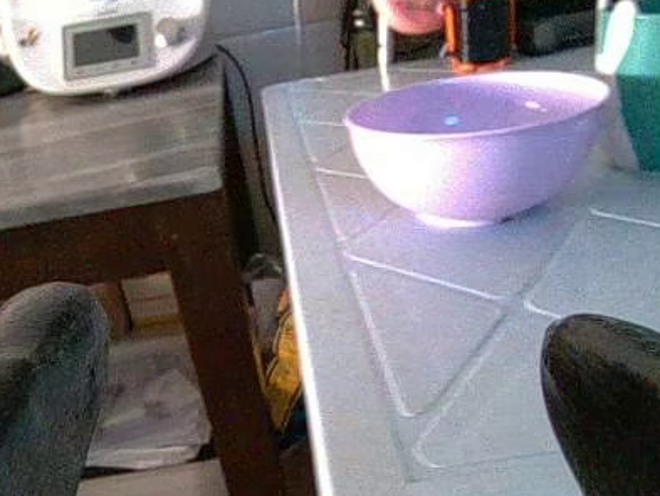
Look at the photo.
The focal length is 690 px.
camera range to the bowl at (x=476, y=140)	323 millimeters
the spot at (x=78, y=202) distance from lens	542 millimeters
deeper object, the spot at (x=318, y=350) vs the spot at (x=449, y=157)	The spot at (x=449, y=157)
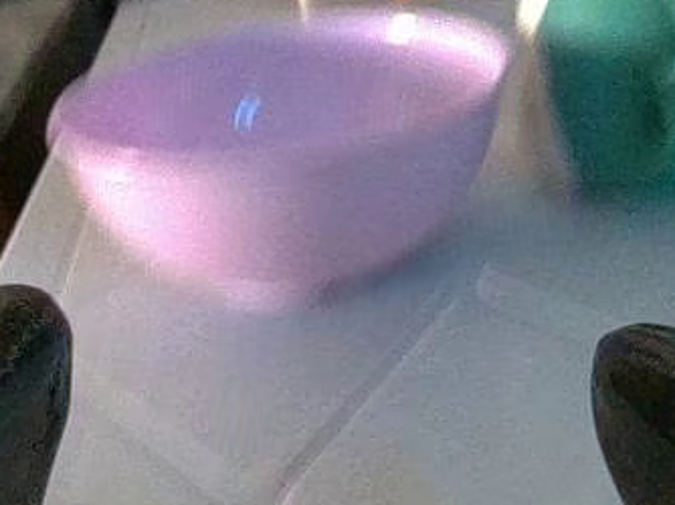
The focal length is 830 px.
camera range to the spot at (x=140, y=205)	214 millimeters
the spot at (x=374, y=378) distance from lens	221 millimeters
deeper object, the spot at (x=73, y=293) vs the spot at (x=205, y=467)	The spot at (x=73, y=293)
